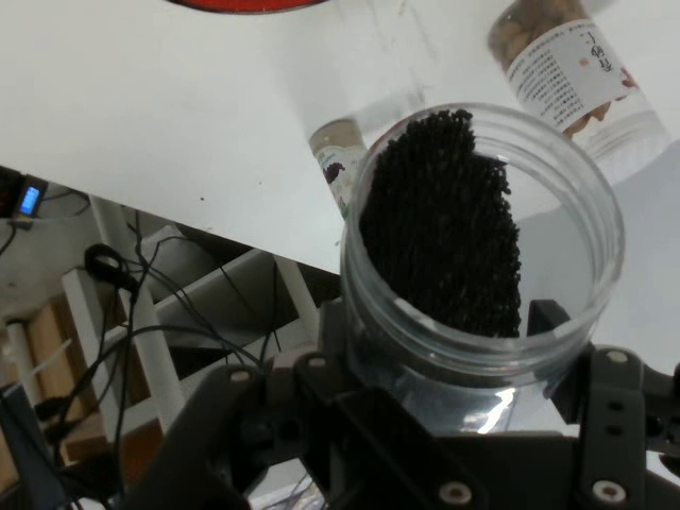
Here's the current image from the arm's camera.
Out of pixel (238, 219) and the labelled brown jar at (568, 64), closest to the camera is the labelled brown jar at (568, 64).
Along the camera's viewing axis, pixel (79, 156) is 14.8 inches out.
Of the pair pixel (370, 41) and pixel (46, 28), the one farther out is pixel (370, 41).
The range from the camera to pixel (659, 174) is 33.7 inches.
